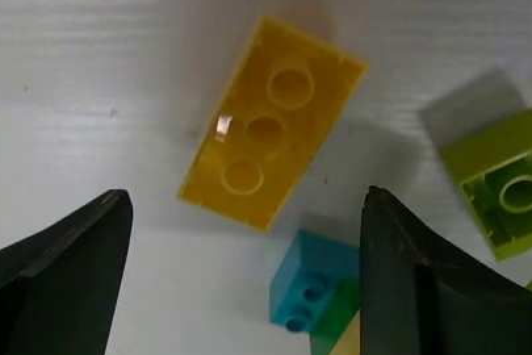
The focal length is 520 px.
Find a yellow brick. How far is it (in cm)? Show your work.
Location: (293, 82)
Edges: (220, 104), (316, 151)
Size in the image = √((316 − 220)² + (151 − 104)²) = 107 px
Real size ≈ 3.1 cm
Depth = focal length × real size ÷ size in the image = 520 × 3.1 ÷ 107 = 15.1 cm
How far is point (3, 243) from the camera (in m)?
0.203
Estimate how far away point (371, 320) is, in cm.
12.1
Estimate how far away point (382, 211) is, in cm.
12.7
